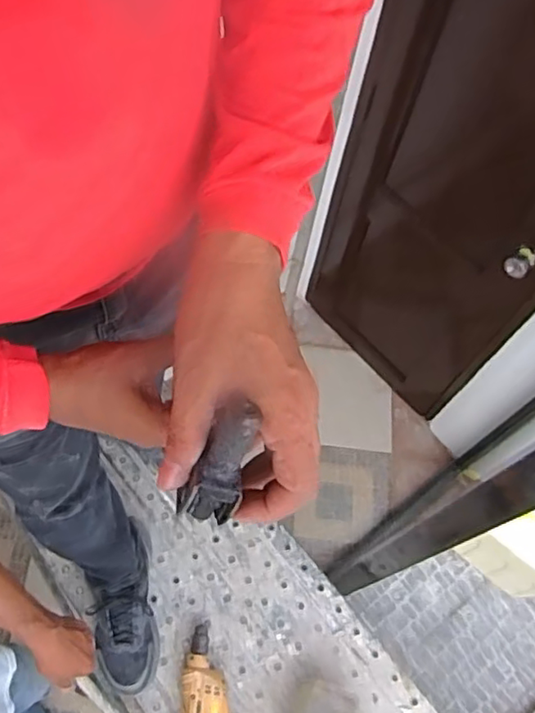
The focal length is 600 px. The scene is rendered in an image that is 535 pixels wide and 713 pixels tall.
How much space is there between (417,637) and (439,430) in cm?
71.9

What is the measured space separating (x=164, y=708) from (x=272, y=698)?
0.644ft

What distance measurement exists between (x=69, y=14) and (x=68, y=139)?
51mm

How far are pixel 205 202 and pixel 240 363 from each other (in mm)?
83

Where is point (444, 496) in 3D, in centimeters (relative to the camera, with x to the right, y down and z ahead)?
(62.8, 50.4, 217.6)

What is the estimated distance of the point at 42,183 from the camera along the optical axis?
10.28 inches

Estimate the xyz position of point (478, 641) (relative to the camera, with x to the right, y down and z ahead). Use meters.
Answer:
(0.706, 0.960, 2.032)

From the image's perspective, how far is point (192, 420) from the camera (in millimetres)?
305

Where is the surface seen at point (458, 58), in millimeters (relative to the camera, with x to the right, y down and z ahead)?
(599, -942, 1990)

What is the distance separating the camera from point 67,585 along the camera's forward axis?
44.28 inches

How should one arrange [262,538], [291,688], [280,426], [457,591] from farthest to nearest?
[457,591] > [262,538] > [291,688] > [280,426]

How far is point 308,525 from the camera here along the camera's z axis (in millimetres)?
2154

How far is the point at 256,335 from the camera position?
0.974 feet

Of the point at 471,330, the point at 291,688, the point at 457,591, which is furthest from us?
the point at 457,591

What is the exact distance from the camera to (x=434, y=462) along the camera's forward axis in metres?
2.308

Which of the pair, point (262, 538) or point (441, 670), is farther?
point (441, 670)

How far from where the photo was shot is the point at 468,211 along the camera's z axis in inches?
77.80

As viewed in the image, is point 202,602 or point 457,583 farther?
point 457,583

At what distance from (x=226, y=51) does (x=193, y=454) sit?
0.211 meters

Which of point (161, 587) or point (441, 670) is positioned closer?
point (161, 587)

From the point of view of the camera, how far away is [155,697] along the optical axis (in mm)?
1052

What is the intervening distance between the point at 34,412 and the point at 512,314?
5.323ft

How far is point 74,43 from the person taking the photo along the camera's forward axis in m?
0.223
